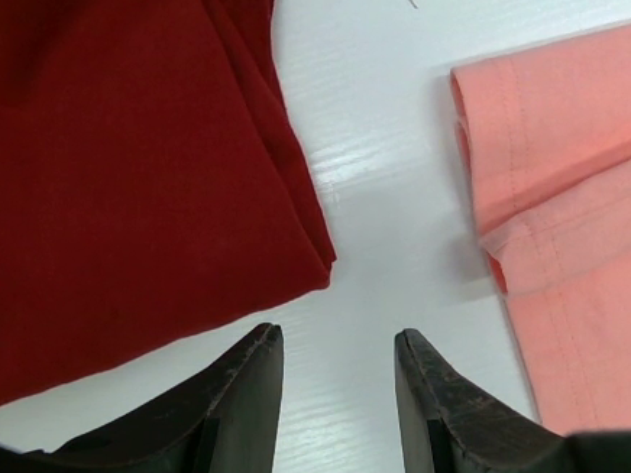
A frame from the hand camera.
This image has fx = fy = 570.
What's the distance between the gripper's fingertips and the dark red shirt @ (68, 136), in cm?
Approx. 14.0cm.
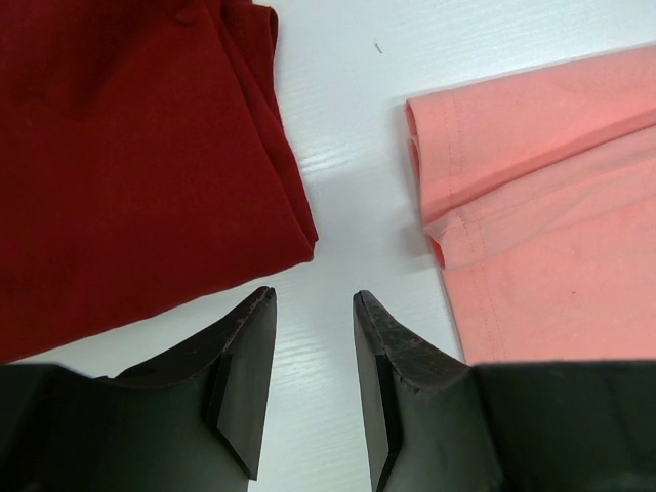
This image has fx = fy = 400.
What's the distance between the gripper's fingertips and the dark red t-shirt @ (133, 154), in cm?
Approx. 12.5cm.
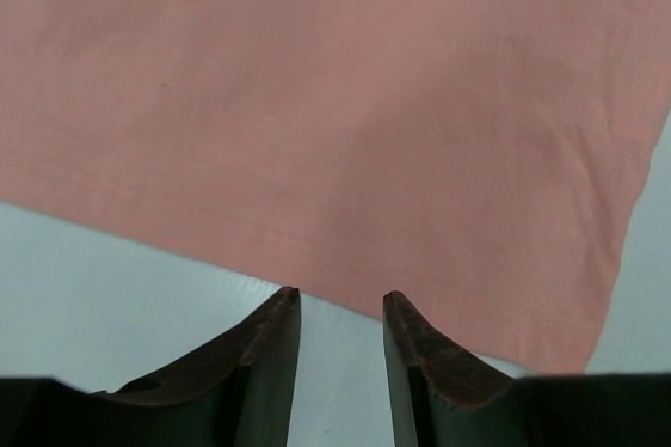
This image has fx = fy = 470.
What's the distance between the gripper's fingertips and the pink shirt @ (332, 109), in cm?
Approx. 9.7cm.
